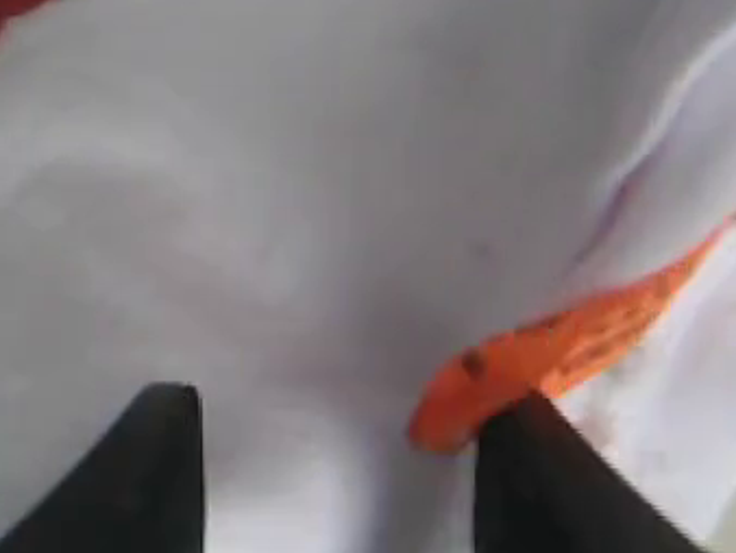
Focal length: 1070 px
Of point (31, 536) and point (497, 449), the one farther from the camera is point (497, 449).
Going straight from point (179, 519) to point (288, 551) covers 2 inches.
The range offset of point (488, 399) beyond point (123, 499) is 1 inch.
